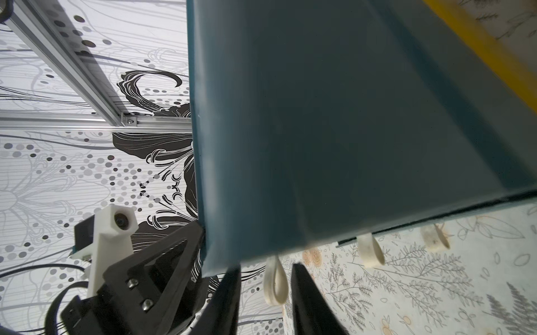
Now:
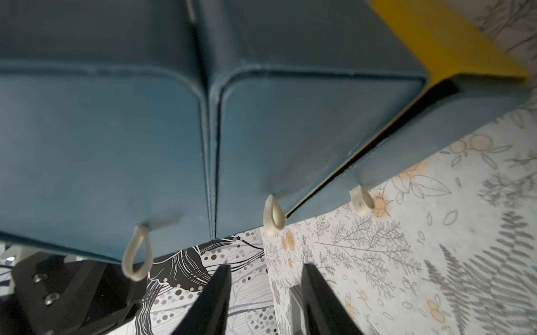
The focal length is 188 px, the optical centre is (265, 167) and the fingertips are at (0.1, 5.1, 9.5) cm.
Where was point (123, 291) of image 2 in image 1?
[190, 301]
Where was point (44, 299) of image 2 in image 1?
[141, 305]
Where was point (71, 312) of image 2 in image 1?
[165, 320]
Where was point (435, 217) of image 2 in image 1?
[503, 257]
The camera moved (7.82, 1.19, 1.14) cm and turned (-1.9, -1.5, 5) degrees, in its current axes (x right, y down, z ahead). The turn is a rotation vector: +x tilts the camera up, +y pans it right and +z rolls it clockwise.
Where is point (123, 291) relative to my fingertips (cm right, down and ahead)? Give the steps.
Match in image 1: (190, 301)
Lens distortion: small
Without the rotation = (190, 301) rotated by (1.9, 1.5, -5) degrees = (209, 296)
Disparity in x = 209 − 123 = 86 px
Pixels from centre = 209 − 265 = -56 px
Depth = (focal length × move right − pixels from centre × move ahead) ÷ disparity = (188 × 7.82 − (-56) × 1.14) ÷ 86 = (1470.16 − (-63.84)) ÷ 86 = 1534 ÷ 86 = 17.8 cm
Right of the camera ≈ -13.5 cm
Down from the camera ≈ 11.0 cm
From the fingertips = (right, down, depth) − fingertips = (-13.5, 11.0, 17.8) − (0.1, 5.1, 9.5) = (-13.6, 5.9, 8.3) cm
Would closing now pinch that exact spot? no
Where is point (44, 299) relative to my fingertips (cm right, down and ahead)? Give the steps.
Match in image 1: (141, 305)
Lens distortion: small
Without the rotation = (141, 305) rotated by (1.9, 1.5, -5) degrees = (162, 303)
Disparity in x = 162 − 44 = 118 px
Pixels from centre = 162 − 265 = -103 px
Depth = (focal length × move right − pixels from centre × move ahead) ÷ disparity = (188 × 7.82 − (-103) × 1.14) ÷ 118 = (1470.16 − (-117.42)) ÷ 118 = 1587.58 ÷ 118 = 13.5 cm
Right of the camera ≈ -16.0 cm
Down from the camera ≈ 8.9 cm
From the fingertips = (right, down, depth) − fingertips = (-16.0, 8.9, 13.5) − (0.1, 5.1, 9.5) = (-16.1, 3.8, 4.0) cm
Would closing now pinch that exact spot? no
